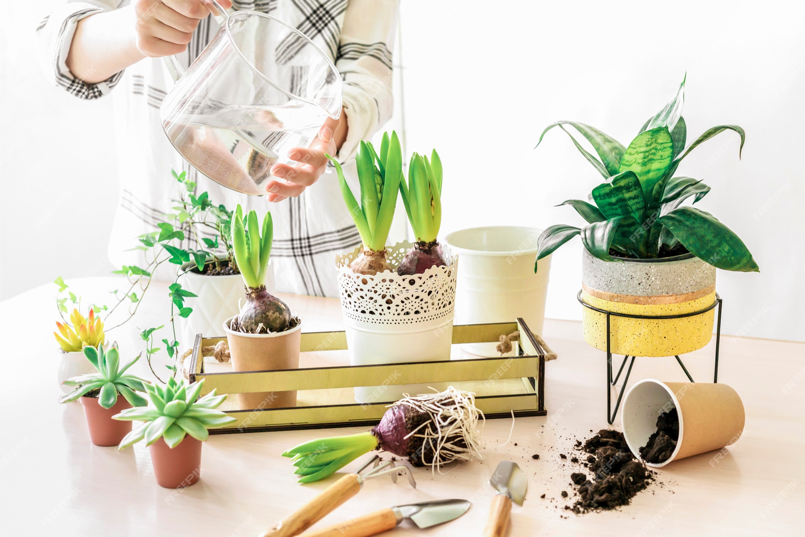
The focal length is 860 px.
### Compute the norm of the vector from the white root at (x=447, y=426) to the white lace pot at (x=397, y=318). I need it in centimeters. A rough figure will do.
About 13 centimeters

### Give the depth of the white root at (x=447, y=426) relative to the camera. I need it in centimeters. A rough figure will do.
About 78 centimeters

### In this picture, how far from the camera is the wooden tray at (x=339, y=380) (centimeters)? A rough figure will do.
About 85 centimeters

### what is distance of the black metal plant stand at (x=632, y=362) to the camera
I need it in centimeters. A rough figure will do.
About 90 centimeters

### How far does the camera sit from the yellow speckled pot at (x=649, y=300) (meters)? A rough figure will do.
About 0.83 meters

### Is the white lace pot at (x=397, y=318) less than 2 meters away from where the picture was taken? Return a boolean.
True

